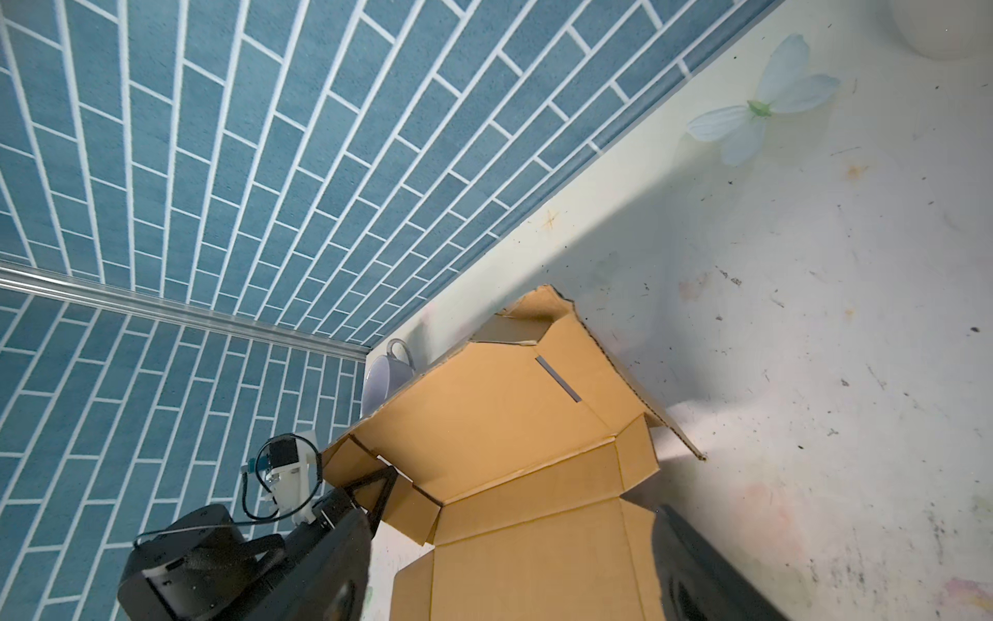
**Question:** Relative to the gripper, is the box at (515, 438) on the left? (yes/no)
**Answer:** No

**Question:** Where along the depth axis is the box, counting from the camera?
**Answer:** 32.5cm

